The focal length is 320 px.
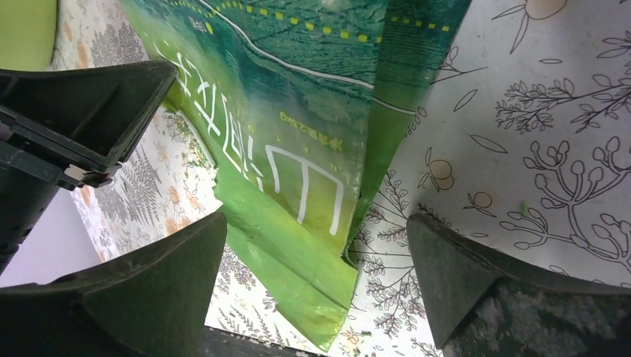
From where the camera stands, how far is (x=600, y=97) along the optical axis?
0.316 feet

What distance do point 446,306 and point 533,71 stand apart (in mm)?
83

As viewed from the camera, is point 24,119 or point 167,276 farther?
point 24,119

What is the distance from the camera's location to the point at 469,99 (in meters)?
0.120

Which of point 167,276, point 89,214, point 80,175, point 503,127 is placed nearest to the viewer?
point 167,276

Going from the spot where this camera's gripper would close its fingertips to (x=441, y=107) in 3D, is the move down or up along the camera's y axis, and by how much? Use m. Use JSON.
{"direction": "up", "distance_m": 0.048}

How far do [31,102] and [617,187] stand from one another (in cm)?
28.1

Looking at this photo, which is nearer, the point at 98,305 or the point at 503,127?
the point at 98,305

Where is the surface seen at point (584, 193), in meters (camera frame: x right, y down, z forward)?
(0.088, 0.004, 0.106)

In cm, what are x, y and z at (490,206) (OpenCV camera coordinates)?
(6.8, 1.0, 12.7)

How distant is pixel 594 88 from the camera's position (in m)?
0.097

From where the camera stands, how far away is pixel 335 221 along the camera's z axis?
0.444 ft

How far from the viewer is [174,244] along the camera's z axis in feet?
0.338

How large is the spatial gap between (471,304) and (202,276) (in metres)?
0.092

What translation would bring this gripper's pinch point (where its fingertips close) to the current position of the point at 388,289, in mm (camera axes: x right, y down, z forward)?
(39, 40, 26)

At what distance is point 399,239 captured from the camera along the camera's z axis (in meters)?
0.160

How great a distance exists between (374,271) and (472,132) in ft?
0.301

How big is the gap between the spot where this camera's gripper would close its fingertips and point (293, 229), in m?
0.056

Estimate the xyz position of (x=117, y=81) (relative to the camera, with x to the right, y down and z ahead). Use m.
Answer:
(-0.130, -0.065, 0.206)

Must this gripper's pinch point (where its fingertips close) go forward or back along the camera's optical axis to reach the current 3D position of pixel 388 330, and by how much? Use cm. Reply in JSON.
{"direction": "forward", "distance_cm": 3.5}

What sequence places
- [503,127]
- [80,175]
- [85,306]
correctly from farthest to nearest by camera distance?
[80,175]
[503,127]
[85,306]

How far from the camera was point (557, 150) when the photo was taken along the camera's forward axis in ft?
0.351

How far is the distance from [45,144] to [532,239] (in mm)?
243

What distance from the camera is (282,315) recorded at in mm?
250

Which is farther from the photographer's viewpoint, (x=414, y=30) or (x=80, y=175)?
(x=80, y=175)

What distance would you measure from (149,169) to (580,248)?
0.354 m

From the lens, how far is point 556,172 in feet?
0.358
